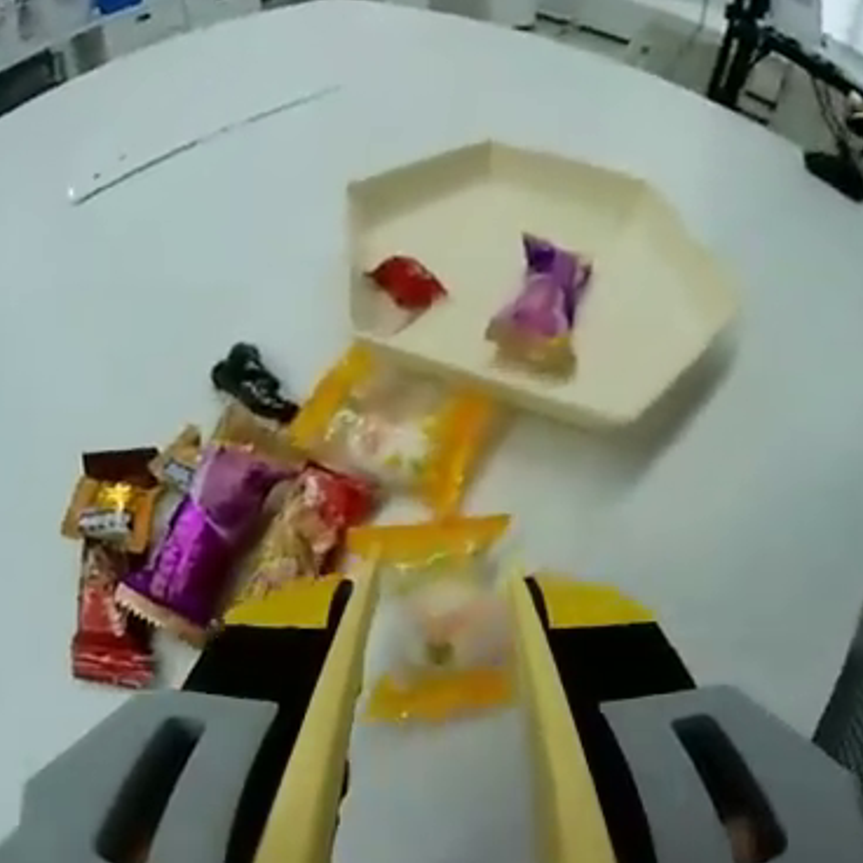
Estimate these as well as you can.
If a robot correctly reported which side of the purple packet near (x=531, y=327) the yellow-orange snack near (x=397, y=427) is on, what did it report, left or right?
left

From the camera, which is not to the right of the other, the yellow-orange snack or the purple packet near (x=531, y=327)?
the yellow-orange snack

